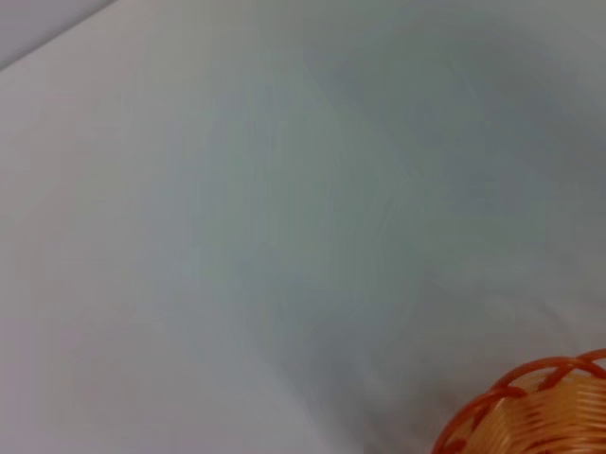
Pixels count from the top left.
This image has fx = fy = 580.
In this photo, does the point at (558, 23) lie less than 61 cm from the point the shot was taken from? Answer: Yes.
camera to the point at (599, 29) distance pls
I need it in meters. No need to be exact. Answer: 0.27 m.
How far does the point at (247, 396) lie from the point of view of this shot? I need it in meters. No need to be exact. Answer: 0.22 m.
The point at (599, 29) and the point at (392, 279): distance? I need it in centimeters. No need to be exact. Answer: 16 cm.
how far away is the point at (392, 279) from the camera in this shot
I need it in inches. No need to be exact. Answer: 9 in.
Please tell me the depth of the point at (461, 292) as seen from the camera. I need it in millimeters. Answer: 233 mm.
